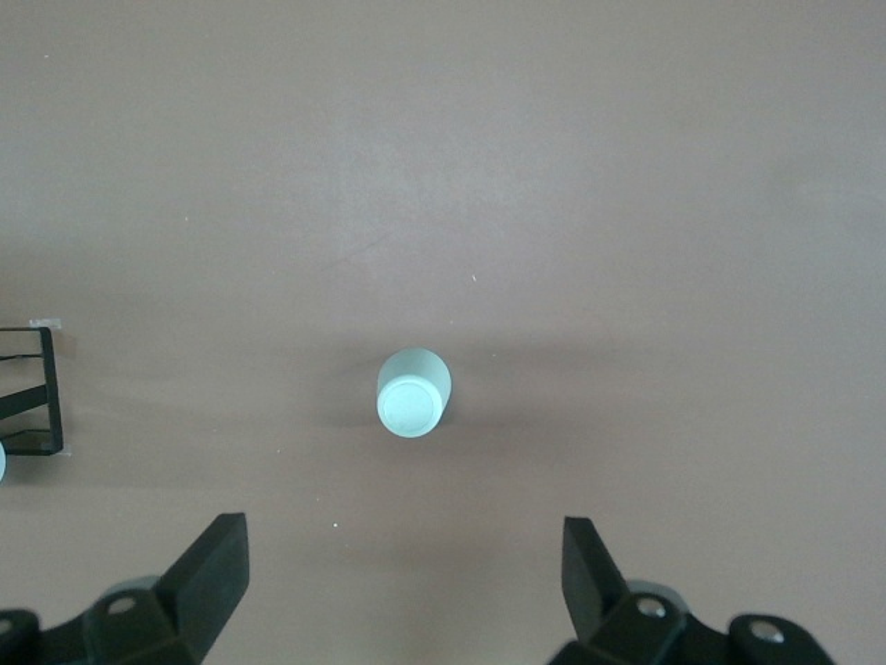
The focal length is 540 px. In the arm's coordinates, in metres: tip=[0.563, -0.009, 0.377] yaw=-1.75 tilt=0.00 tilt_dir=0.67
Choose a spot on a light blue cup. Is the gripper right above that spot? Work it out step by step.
Light blue cup: at (413, 377)
Spot straight below the gripper: (432, 352)
Gap right in the image ≈ -0.015 m
Gap up in the image ≈ -0.011 m
Image right, in the arm's axes = (cos(yaw), sin(yaw)) = (cos(-1.75), sin(-1.75)) = (-0.178, -0.984)
Image up, in the arm's axes = (-sin(yaw), cos(yaw)) = (0.984, -0.178)
Move = gap right × image right + gap up × image up = -0.015 × (-0.178, -0.984) + (-0.011) × (0.984, -0.178) = (-0.008, 0.017) m
Target = tip + move = (0.563, -0.009) + (-0.008, 0.017) = (0.555, 0.008) m
Length of the move = √((-0.008)² + 0.017²) = 0.019 m
Lined up (within 0.02 m)? 0.019 < 0.02, so yes
